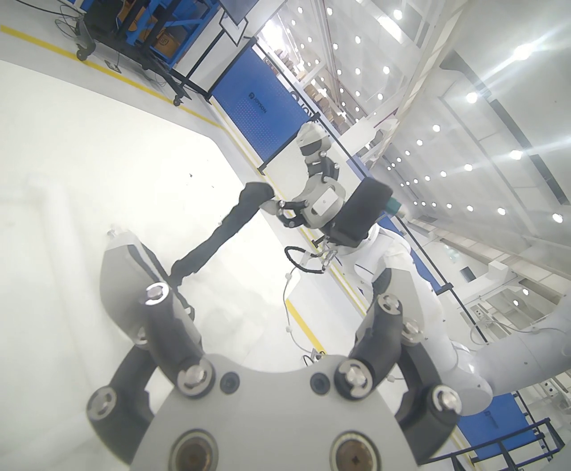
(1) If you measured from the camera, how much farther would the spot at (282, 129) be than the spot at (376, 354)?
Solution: Approximately 2.88 m.
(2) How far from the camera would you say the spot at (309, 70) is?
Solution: Approximately 5.16 m.
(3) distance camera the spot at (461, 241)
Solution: Approximately 5.23 m.
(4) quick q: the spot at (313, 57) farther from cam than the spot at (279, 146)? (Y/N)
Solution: Y.
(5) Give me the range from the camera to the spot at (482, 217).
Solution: Approximately 4.94 m.
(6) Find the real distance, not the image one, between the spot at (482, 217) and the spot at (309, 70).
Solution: Approximately 5.57 m.
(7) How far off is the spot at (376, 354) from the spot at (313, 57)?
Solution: Approximately 6.73 m.
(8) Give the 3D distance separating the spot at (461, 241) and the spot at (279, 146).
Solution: Approximately 5.36 m.
